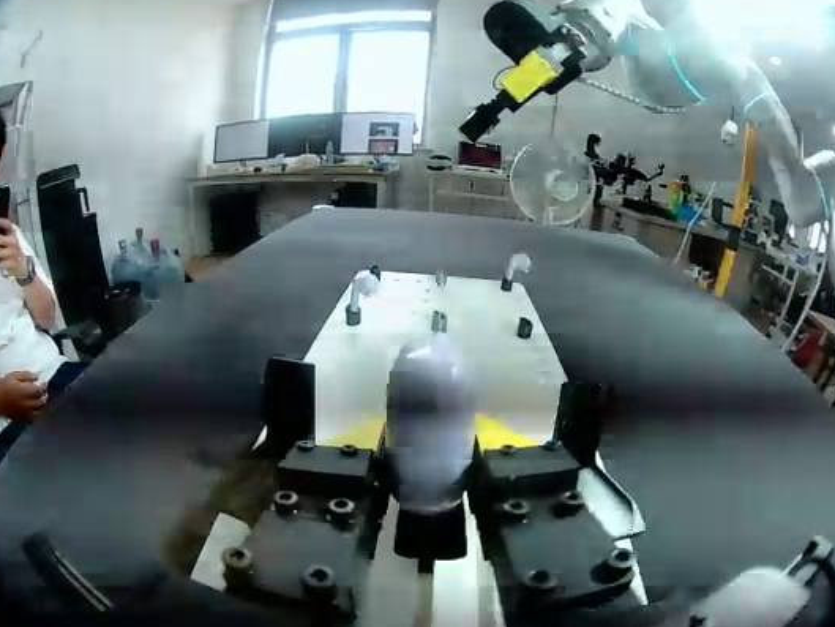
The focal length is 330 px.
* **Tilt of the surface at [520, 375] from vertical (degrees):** 89
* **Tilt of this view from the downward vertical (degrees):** 62
